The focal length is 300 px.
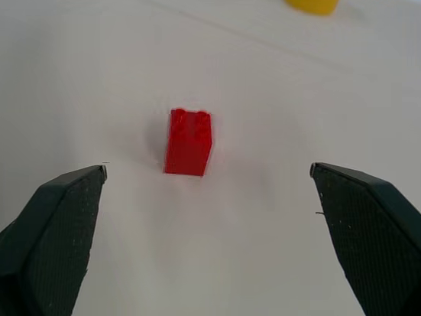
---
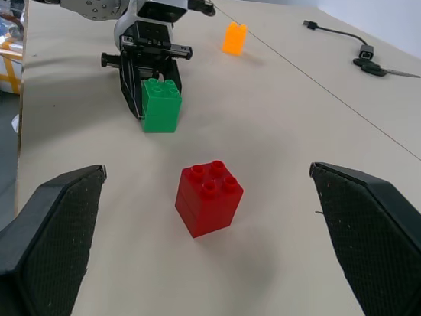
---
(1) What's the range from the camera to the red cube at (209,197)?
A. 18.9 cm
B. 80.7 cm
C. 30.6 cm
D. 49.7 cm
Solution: A
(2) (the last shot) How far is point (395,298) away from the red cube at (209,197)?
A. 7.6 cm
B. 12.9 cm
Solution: B
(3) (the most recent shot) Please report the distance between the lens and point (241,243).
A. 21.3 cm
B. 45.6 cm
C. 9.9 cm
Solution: A
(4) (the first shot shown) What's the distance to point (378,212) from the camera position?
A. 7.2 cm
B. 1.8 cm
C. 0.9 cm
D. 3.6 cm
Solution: A
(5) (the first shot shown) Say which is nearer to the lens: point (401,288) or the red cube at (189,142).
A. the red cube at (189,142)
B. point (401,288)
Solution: B
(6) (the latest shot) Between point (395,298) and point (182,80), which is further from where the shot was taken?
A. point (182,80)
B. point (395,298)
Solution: A
